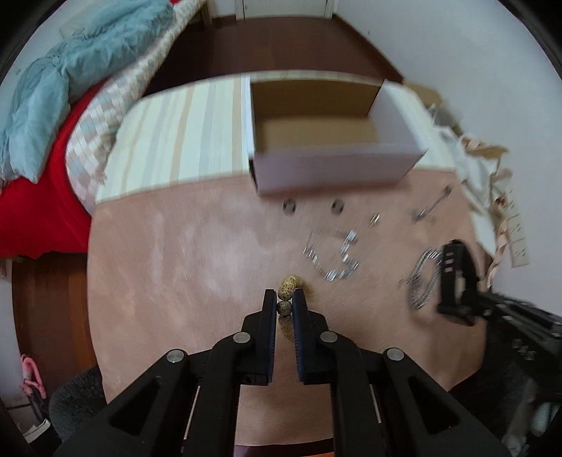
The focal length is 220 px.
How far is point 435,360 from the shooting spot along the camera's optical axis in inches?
7.71

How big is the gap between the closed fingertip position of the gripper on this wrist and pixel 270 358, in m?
0.062

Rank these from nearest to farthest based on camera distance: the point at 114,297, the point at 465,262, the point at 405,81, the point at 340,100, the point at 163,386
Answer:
the point at 163,386 < the point at 465,262 < the point at 114,297 < the point at 340,100 < the point at 405,81

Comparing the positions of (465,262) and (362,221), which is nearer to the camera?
(465,262)

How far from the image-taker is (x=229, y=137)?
26.4 cm

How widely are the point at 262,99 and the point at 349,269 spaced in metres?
0.240

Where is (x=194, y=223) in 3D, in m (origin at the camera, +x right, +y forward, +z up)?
(-0.102, 0.233, 0.017)

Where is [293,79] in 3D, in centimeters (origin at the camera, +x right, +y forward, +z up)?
(1.3, 21.5, 19.8)

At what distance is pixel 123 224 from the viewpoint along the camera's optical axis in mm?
231

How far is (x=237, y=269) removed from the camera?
0.727ft

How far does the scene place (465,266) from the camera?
135 millimetres

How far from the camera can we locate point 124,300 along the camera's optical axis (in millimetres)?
207

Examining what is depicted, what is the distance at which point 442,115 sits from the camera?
64.0cm

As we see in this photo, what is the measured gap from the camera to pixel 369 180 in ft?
0.826

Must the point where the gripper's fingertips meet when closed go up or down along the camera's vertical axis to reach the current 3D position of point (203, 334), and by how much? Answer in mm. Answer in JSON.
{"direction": "down", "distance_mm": 67}

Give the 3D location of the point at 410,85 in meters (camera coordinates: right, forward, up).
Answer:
(0.550, 0.634, 0.661)

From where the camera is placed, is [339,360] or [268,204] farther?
[268,204]

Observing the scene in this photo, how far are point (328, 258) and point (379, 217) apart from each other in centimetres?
8.3

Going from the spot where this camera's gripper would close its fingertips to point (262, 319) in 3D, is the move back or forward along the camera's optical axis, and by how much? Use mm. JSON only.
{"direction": "back", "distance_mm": 40}

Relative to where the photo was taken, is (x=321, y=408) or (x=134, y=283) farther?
(x=134, y=283)

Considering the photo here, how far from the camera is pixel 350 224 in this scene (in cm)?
23.7

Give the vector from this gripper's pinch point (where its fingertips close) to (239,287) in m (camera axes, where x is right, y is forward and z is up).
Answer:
(-0.045, 0.087, -0.015)

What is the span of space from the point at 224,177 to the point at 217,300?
143mm

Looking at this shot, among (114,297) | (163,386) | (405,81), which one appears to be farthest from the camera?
(405,81)

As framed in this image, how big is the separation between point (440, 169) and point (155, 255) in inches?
16.80

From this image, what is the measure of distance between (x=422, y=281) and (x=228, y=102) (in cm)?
37.5

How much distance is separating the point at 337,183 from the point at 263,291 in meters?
0.151
